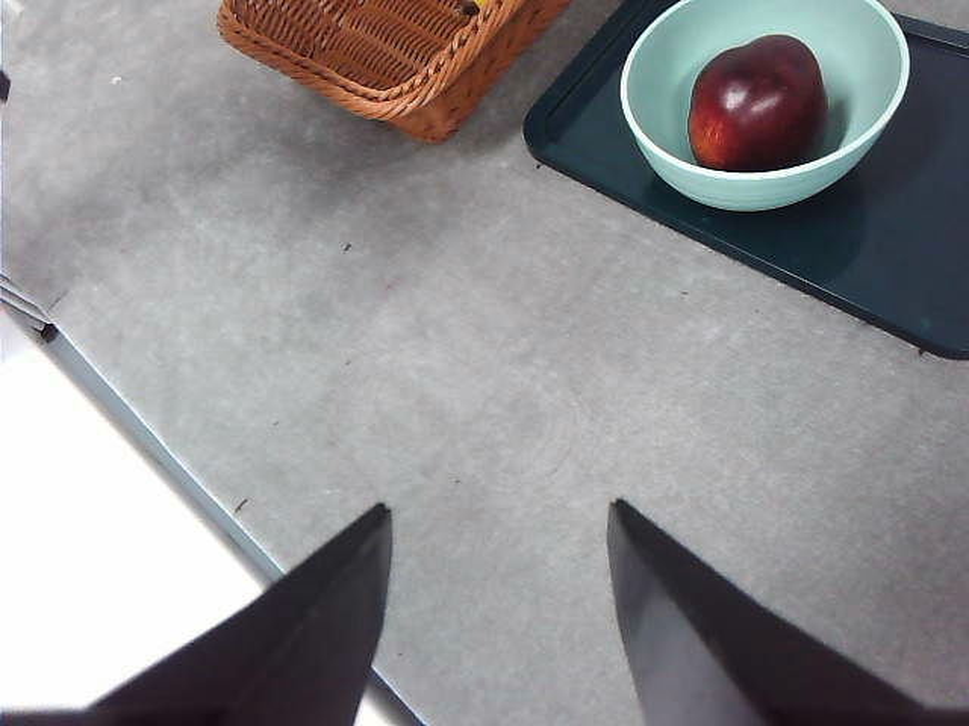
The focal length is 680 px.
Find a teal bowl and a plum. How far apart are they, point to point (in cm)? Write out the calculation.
Teal bowl: at (765, 179), depth: about 28.4 cm
Plum: at (759, 100), depth: about 29.9 cm
Difference in the image plane: about 3.8 cm
Depth difference = 29.9 - 28.4 = 1.5 cm
Straight-line distance = sqrt(difference in the image plane^2 + depth difference^2) = sqrt(3.8^2 + 1.5^2) = 4.1 cm
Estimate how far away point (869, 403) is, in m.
0.290
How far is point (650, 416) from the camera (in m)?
0.313
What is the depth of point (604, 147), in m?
0.382
